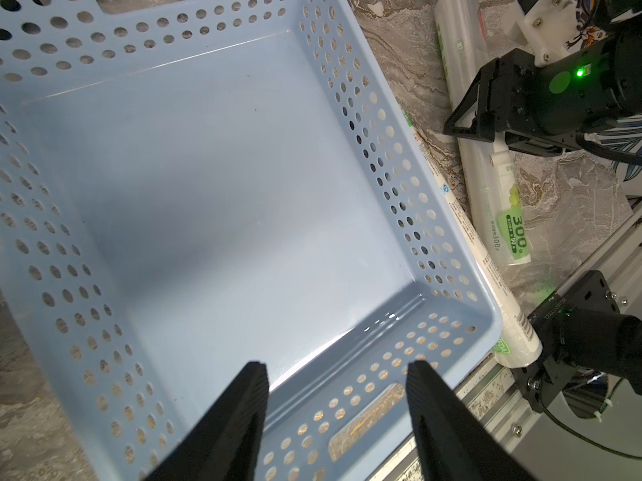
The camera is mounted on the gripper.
What depth does the camera see point [278, 408] at? Answer in cm.
About 23.5 centimetres.
Relative to the camera, is point [459, 130] farther off than point [59, 103]? Write 1 for yes and 0 for no.
1
Please tell me the depth of point [479, 175] as seen from the camera. Answer in cm.
About 29.2 centimetres.
Say how far point [115, 27] is from point [479, 175]. Answer in cm.
About 34.8 centimetres.
Where along the depth axis is point [163, 207], counting from the camera? Answer in cm.
About 22.8 centimetres.
Let me know the depth of point [108, 319]. Answer in cm.
About 20.4 centimetres.
How far away does point [115, 27] sit from the point where this was shot? Answer in cm.
About 19.4 centimetres.
